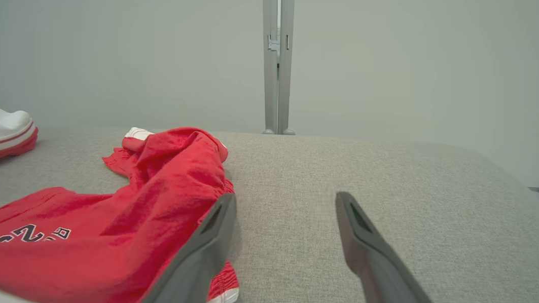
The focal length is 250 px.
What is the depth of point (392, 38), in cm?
63.4
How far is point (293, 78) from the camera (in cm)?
70.8
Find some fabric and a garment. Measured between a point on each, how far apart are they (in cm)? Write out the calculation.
Fabric: pixel (2, 135), depth: about 34.1 cm
Garment: pixel (72, 250), depth: about 19.2 cm
Gap in the image plane: about 26.2 cm
Depth gap = 34.1 - 19.2 = 14.9 cm
Distance = sqrt(gap in the image plane^2 + depth gap^2) = sqrt(26.2^2 + 14.9^2) = 30.1 cm
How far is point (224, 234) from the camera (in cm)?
9.0
